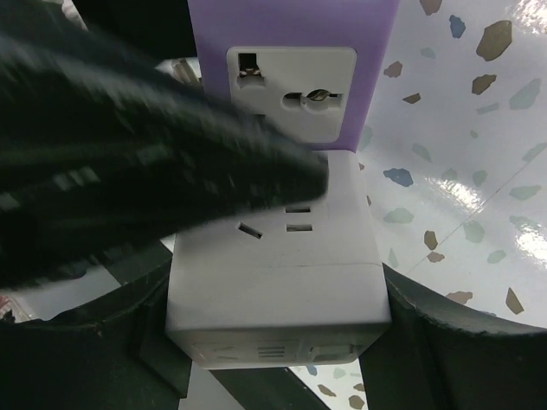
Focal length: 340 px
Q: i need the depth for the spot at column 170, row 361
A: Roughly 98 mm.
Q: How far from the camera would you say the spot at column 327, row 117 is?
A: Roughly 98 mm.
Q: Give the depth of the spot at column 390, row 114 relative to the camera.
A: Roughly 214 mm.
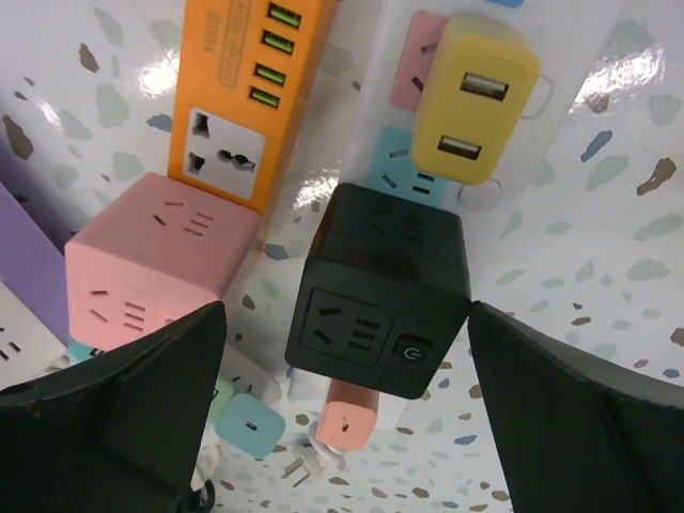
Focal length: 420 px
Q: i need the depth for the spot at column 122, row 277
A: Roughly 155 mm.
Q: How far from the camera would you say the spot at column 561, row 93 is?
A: Roughly 153 mm.
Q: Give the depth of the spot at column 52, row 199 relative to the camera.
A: Roughly 254 mm.
